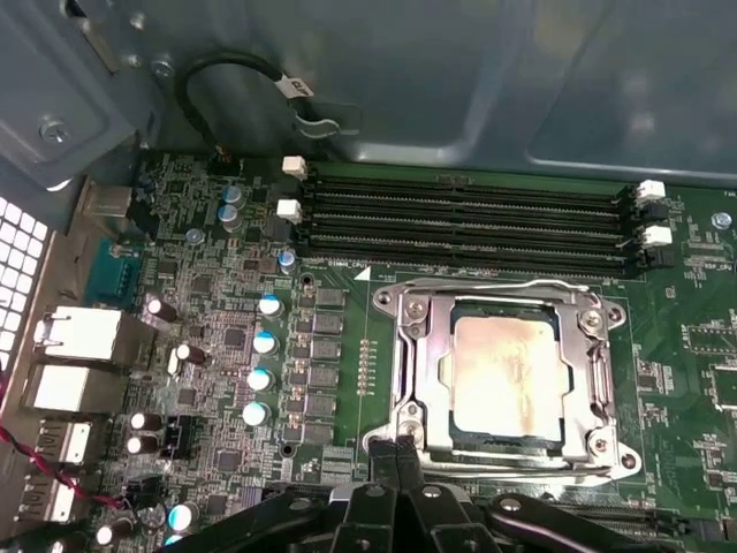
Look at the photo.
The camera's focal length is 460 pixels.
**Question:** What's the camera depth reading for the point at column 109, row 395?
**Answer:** 162 mm.

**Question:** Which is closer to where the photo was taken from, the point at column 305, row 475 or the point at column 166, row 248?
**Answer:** The point at column 305, row 475.

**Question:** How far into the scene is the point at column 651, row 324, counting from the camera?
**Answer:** 184 mm.

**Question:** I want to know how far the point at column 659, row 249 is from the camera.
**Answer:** 178 mm.

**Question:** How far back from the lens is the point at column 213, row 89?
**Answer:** 166 mm.

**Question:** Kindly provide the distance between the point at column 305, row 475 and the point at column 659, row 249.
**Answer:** 161 mm.

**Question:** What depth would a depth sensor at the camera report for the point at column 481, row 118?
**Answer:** 176 mm.

